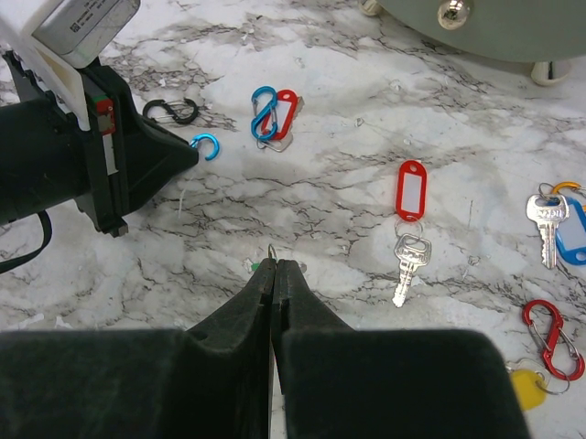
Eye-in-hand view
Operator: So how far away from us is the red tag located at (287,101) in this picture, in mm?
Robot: 304 millimeters
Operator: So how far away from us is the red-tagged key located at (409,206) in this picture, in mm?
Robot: 266 millimeters
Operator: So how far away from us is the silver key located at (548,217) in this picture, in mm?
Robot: 251 millimeters
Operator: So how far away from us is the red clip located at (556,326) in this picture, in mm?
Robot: 231 millimeters
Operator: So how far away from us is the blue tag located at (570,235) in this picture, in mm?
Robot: 245 millimeters
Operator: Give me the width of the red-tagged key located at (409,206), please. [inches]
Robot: 0.8 inches
